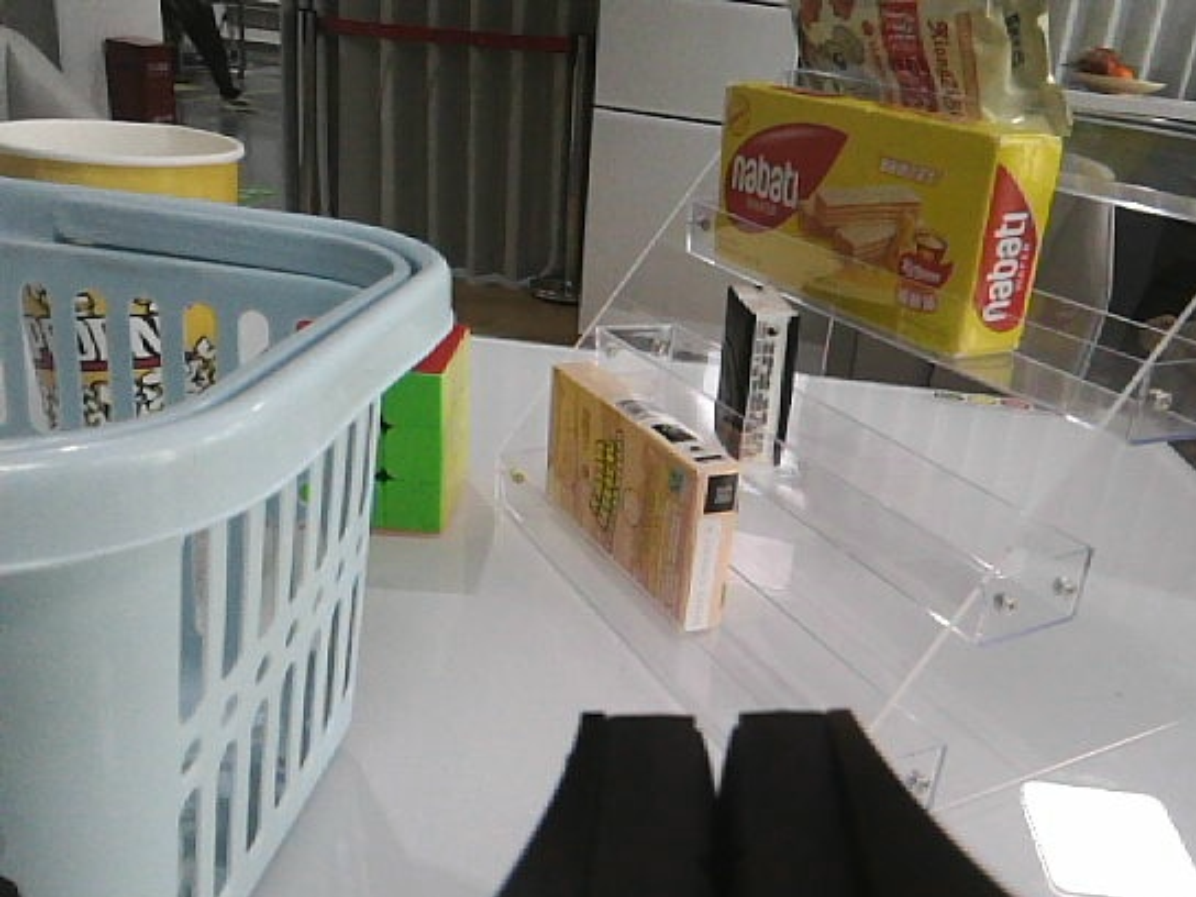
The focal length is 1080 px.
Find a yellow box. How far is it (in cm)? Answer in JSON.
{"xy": [902, 218], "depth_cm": 46.8}
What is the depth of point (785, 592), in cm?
55.3
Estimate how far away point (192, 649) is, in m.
0.246
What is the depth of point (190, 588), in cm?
23.5
